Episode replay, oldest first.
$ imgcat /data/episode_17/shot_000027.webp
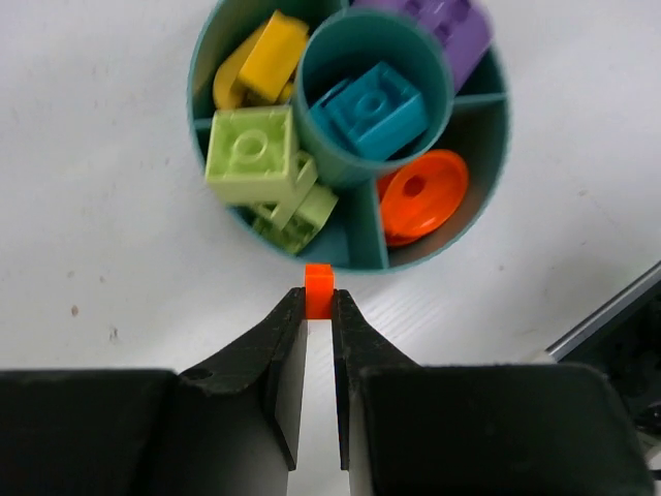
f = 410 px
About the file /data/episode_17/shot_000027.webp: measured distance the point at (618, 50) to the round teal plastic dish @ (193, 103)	13.0in
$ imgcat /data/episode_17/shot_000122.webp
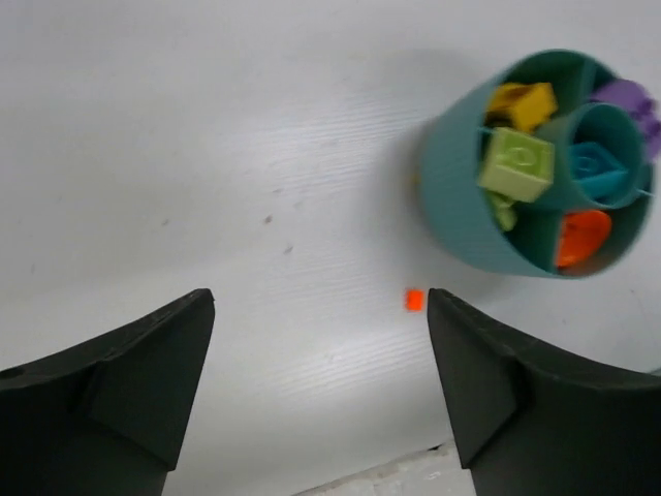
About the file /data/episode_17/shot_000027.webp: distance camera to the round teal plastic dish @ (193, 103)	6.6in
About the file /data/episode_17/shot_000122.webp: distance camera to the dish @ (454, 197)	10.3in
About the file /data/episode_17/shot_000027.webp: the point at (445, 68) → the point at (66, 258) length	9.2in
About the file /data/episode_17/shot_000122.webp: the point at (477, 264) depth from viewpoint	11.7in
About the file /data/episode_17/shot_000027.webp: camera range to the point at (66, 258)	9.5in
